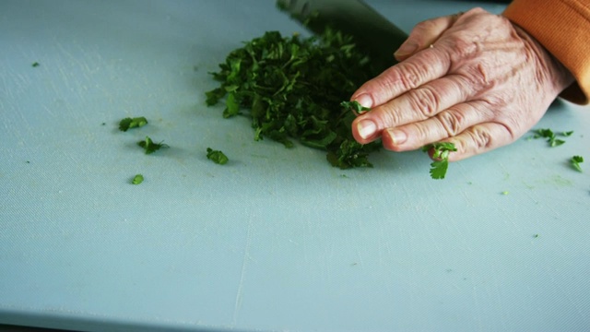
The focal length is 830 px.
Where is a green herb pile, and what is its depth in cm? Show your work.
Location: (297, 91)
Edge pixels: (221, 64), (378, 143)
Size in the image = sqrt((378 - 221)^2 + (143 - 64)^2) = 176 px
Real size: about 13.5 cm
Distance = focal length * real size / size in the image = 830 * 13.5 / 176 = 63.7 cm
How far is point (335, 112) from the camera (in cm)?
62.6
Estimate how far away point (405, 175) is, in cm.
59.6
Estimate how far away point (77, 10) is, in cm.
74.1
